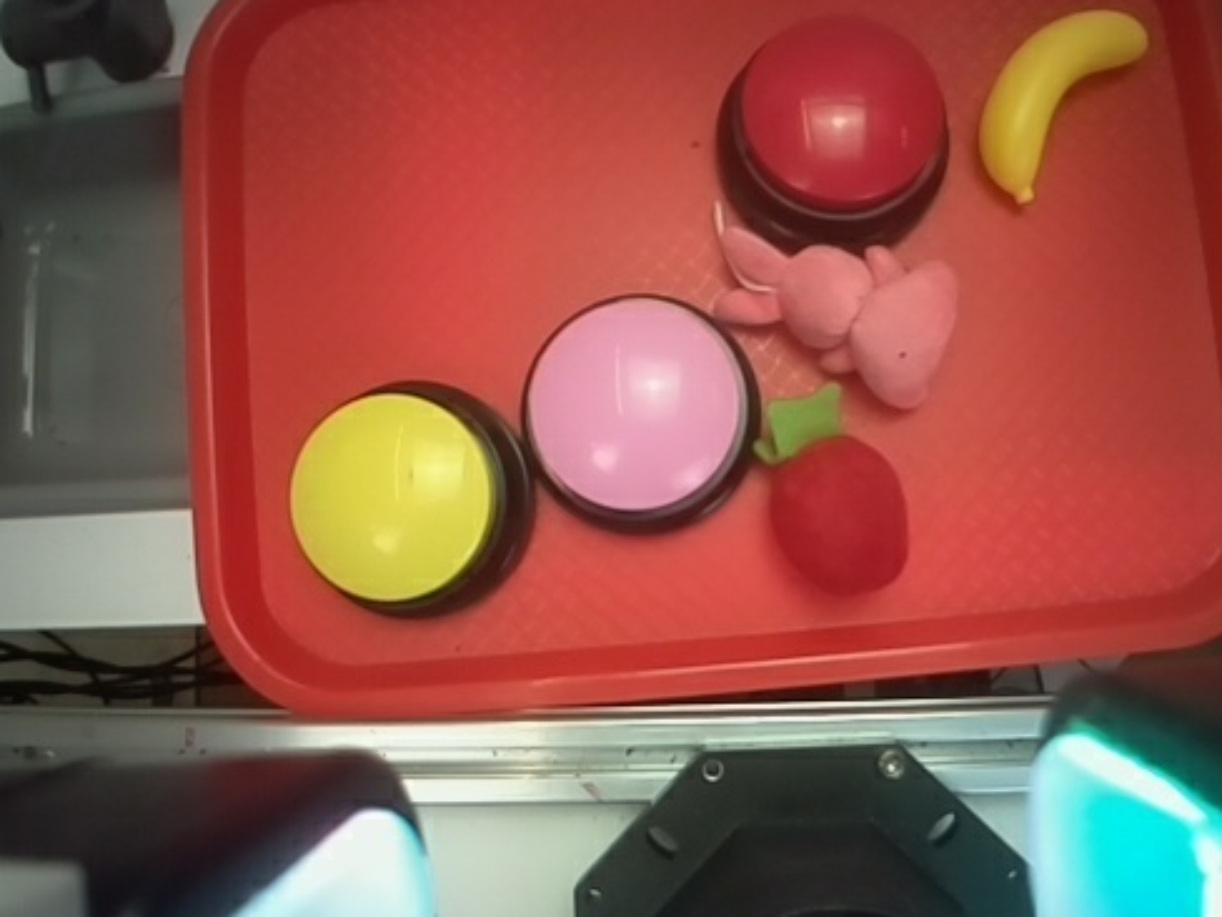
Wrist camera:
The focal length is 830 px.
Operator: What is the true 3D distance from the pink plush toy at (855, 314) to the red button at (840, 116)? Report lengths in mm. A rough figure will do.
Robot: 70 millimetres
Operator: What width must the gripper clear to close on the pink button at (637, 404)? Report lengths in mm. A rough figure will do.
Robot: 80 millimetres
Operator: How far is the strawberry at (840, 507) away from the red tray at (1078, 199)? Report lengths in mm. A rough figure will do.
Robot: 163 millimetres
